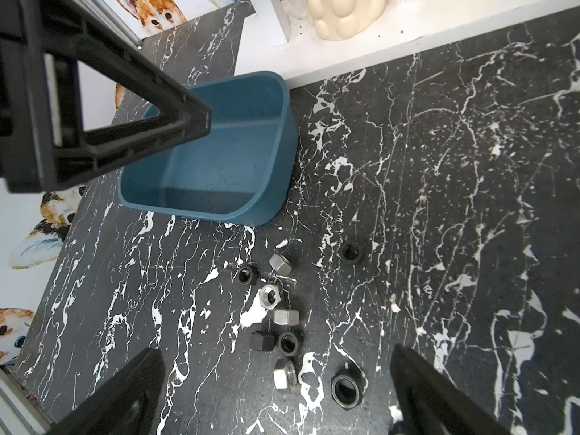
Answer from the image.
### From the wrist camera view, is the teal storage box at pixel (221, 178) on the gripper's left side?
yes

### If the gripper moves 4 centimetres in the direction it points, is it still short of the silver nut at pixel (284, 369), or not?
yes

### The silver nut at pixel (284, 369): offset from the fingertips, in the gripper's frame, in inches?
right: 0.2 inches; down: 4.6 inches; forward: 2.9 inches

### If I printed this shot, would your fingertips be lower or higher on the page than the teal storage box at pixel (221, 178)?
lower

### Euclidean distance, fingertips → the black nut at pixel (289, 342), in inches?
6.2 inches

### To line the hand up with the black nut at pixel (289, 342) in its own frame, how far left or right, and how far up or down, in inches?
right: 0.4 inches; down: 4.7 inches

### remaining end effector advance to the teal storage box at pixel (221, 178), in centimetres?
26.8 centimetres

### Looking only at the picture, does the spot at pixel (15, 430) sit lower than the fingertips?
yes

